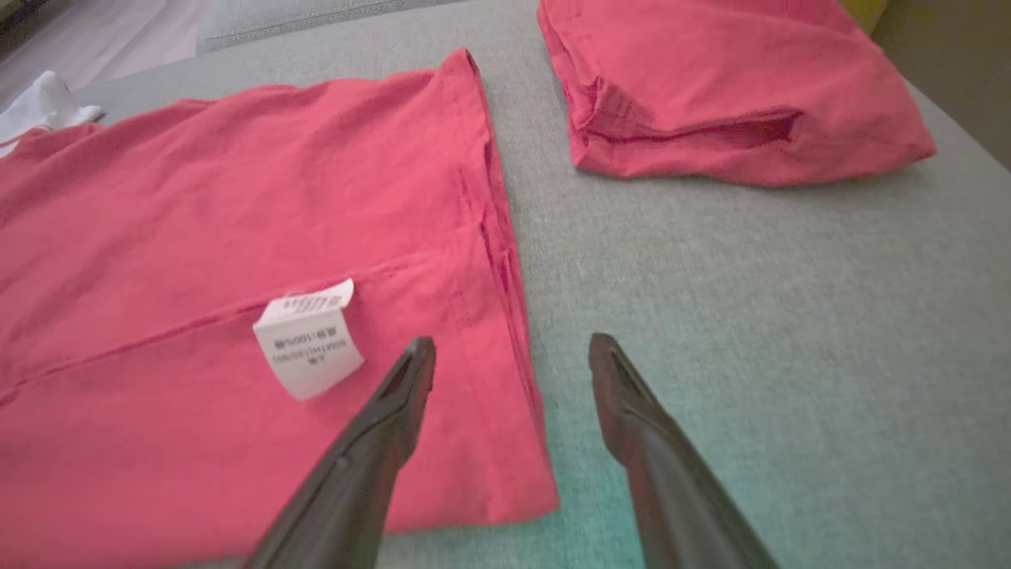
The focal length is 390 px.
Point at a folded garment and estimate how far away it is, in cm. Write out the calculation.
Location: (727, 88)
Endpoints: (564, 93), (909, 93)
Apparent size = 909 - 564 = 345 px
Real size ~ 15.2 cm
Depth = focal length * real size / apparent size = 390 * 15.2 / 345 = 17.2 cm
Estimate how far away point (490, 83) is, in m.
0.222
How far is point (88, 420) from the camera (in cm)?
13.4
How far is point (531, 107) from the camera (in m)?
0.207
